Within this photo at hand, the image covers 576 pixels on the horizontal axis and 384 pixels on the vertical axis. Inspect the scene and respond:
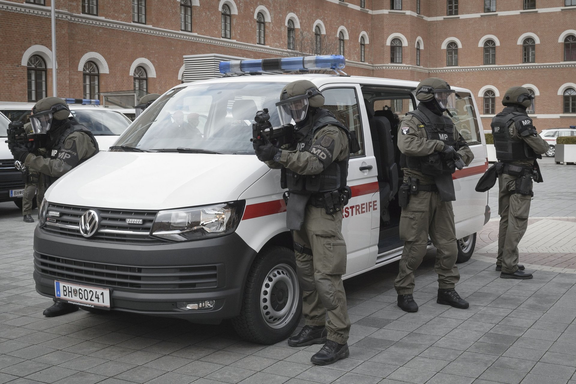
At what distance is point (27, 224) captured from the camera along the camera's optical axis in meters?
11.1

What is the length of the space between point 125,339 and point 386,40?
42.8m

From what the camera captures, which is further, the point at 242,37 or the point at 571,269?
the point at 242,37

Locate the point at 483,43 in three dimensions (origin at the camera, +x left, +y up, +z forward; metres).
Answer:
(-14.29, 10.82, 47.03)

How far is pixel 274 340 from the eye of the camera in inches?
190

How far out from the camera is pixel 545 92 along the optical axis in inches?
1779

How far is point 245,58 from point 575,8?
24.9 m

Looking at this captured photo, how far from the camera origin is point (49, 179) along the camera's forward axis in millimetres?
6246

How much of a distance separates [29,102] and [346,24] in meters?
24.7

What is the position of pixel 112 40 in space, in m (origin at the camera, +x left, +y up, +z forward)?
(7.51, 6.48, 27.61)

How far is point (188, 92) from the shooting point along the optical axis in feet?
19.2

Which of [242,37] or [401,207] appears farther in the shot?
[242,37]

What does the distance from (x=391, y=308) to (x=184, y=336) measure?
6.27 ft

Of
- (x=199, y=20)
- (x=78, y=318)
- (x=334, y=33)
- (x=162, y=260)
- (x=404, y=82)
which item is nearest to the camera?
(x=162, y=260)

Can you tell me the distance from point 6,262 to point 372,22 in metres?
41.2

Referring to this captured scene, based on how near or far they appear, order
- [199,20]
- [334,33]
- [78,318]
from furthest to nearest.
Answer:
[334,33] → [199,20] → [78,318]

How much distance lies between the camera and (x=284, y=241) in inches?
196

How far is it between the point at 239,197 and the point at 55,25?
2286 centimetres

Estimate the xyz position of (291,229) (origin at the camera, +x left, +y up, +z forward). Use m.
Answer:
(-0.02, -0.26, 4.53)

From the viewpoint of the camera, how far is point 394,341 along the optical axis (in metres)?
4.91

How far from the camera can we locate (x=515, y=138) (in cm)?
685

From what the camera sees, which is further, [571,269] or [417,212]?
[571,269]

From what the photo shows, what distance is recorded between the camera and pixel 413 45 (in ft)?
153
